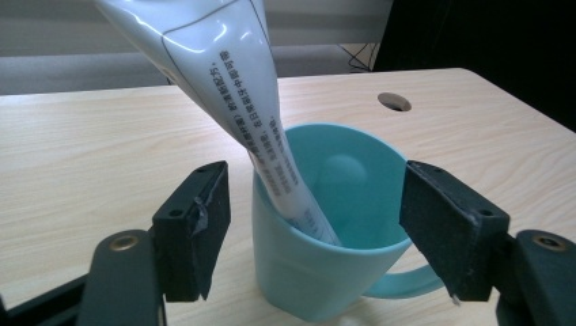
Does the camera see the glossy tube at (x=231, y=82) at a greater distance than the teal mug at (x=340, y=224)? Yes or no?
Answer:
No.
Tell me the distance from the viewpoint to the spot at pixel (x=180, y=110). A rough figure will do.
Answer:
Around 33 cm.
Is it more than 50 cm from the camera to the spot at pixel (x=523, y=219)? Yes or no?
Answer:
No.
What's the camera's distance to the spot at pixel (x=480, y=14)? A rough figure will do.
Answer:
Close to 109 cm.
